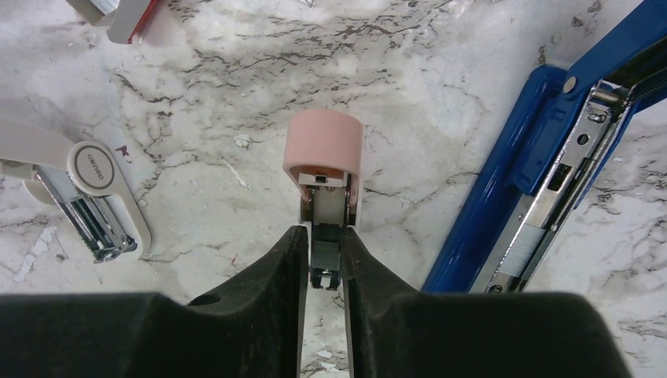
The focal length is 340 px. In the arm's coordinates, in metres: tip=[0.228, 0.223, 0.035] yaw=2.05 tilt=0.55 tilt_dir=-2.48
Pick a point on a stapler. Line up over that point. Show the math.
Stapler: pixel (68, 171)
Going straight down, the gripper lands at: (324, 231)
Gap right in the picture: about -0.109 m
Gap up in the picture: about 0.029 m
Picture right, in the arm's axes = (cos(yaw), sin(yaw)) = (cos(2.05), sin(2.05)) = (-0.461, 0.887)
Picture up, in the arm's axes = (-sin(yaw), cos(yaw)) = (-0.887, -0.461)
Move = gap right * picture right + gap up * picture up = -0.109 * (-0.461, 0.887) + 0.029 * (-0.887, -0.461) = (0.025, -0.110) m
Goal = tip + move = (0.228, 0.223) + (0.025, -0.110) = (0.253, 0.113) m
Length of the move = sqrt(0.025^2 + (-0.110)^2) = 0.113 m
Lined up before the move (within 0.02 m)? 0.113 >= 0.02, so no
